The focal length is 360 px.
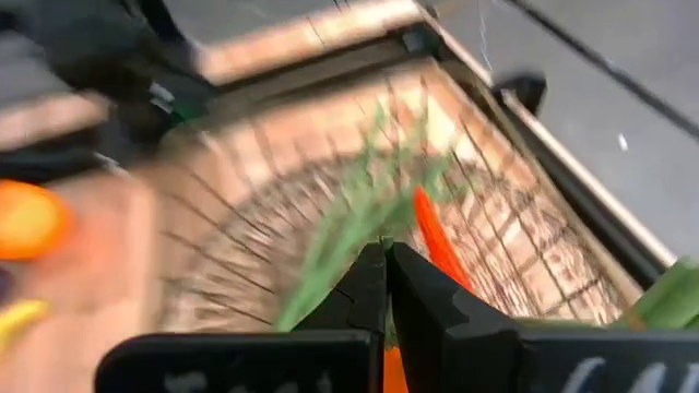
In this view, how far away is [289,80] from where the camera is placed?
450mm

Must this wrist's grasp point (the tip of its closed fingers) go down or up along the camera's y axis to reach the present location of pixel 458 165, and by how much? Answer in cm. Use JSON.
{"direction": "up", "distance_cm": 4.9}

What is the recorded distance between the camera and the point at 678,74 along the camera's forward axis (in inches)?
62.13

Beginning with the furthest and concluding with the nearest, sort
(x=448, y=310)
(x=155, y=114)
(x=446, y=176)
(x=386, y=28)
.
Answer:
(x=386, y=28) > (x=155, y=114) > (x=446, y=176) > (x=448, y=310)

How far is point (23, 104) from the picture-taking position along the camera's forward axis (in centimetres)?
48.7

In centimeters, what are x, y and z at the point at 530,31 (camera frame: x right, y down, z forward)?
(91.3, -86.8, 184.7)

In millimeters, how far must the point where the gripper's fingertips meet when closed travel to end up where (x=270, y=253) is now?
232

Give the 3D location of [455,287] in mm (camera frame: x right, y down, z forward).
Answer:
(21, 19, 74)

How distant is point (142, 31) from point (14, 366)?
314mm

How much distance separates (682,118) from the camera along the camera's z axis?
1.439 m

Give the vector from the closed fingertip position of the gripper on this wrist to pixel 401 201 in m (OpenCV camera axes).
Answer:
(0.032, -0.013, 0.228)

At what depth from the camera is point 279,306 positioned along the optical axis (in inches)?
11.52

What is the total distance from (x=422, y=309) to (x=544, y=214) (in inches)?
11.71

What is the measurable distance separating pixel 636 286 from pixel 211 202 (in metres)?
0.386

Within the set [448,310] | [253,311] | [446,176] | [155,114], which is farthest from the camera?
[155,114]

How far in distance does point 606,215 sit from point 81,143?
55.7cm

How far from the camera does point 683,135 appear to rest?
4.560ft

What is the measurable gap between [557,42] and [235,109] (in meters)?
1.907

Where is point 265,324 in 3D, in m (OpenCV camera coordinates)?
(-0.074, 0.104, 0.285)

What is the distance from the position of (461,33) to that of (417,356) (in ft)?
6.856

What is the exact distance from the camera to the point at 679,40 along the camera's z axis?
1.704 meters

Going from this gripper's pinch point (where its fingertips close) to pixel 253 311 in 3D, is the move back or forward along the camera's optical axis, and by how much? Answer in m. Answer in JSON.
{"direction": "forward", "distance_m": 0.183}

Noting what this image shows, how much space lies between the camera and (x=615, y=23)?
1.821 metres

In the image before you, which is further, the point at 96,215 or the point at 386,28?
the point at 386,28

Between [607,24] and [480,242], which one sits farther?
[607,24]

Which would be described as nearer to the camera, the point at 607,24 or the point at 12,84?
the point at 12,84

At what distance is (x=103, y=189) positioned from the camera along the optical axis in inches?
15.32
